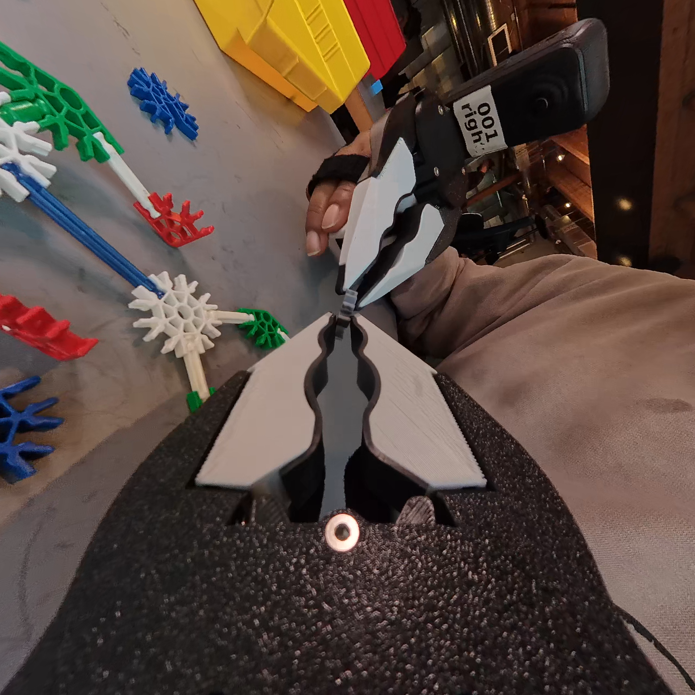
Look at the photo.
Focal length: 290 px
Operator: the spot at (74,142) vs the spot at (10,647), which is further away
Reply in plain English.
Robot: Farther: the spot at (74,142)
Operator: How far back from the lens is the spot at (633,341)? Roughly is fine. Reply in plain English.
Robot: It's about 26 centimetres away.
Operator: From where this photo was taken, how far away is the spot at (33,44)? Roughly is fine. Reply in plain English.
Robot: Depth: 13 centimetres.
Operator: What's the distance to the spot at (43,356) from the camera position? Roughly is fine. Reply in plain English.
Robot: Maybe 9 centimetres.
Operator: distance from camera to the spot at (143,501)? Roughly is fine. Reply in plain English.
Robot: 6 centimetres.
Operator: What distance is the spot at (333,359) from the camera at? Roughly is fine. Reply in plain English.
Robot: Depth: 24 centimetres.
